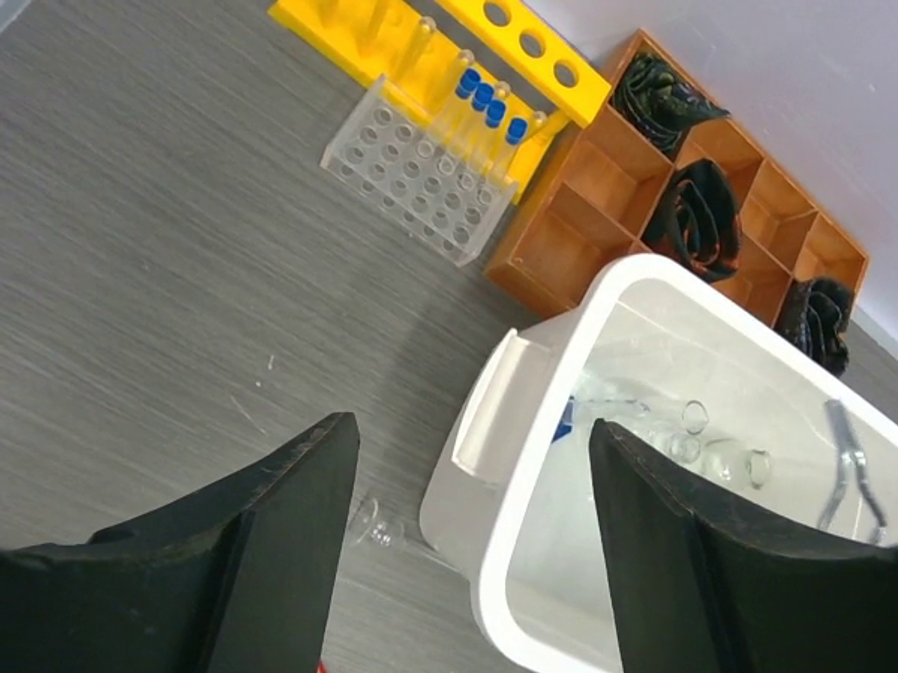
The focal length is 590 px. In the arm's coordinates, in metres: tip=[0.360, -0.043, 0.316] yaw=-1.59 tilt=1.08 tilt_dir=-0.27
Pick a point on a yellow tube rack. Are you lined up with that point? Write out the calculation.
Yellow tube rack: at (368, 36)
Where the gripper would land if it went straight down: (296, 435)
Offset right in the image ≈ 0.028 m
Offset up in the image ≈ 0.291 m
Image right, in the arm's axes = (cos(yaw), sin(yaw)) = (cos(-1.59), sin(-1.59)) = (-0.019, -1.000)
Image up, in the arm's axes = (-sin(yaw), cos(yaw)) = (1.000, -0.019)
Move = offset right × image right + offset up × image up = 0.028 × (-0.019, -1.000) + 0.291 × (1.000, -0.019) = (0.290, -0.034) m
Target = tip + move = (0.360, -0.043) + (0.290, -0.034) = (0.650, -0.077) m
Distance to move = √(0.290² + (-0.034)²) = 0.292 m
Lined up (within 0.02 m)? 0.292 ≥ 0.02, so no
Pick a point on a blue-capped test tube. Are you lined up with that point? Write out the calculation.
Blue-capped test tube: at (454, 111)
Where the gripper would land if it went straight down: (296, 435)
Offset right in the image ≈ 0.089 m
Offset up in the image ≈ 0.235 m
Image right, in the arm's axes = (cos(yaw), sin(yaw)) = (cos(-1.59), sin(-1.59)) = (-0.019, -1.000)
Image up, in the arm's axes = (-sin(yaw), cos(yaw)) = (1.000, -0.019)
Move = offset right × image right + offset up × image up = 0.089 × (-0.019, -1.000) + 0.235 × (1.000, -0.019) = (0.233, -0.093) m
Target = tip + move = (0.360, -0.043) + (0.233, -0.093) = (0.593, -0.136) m
Distance to move = √(0.233² + (-0.093)²) = 0.251 m
Lined up (within 0.02 m)? 0.251 ≥ 0.02, so no
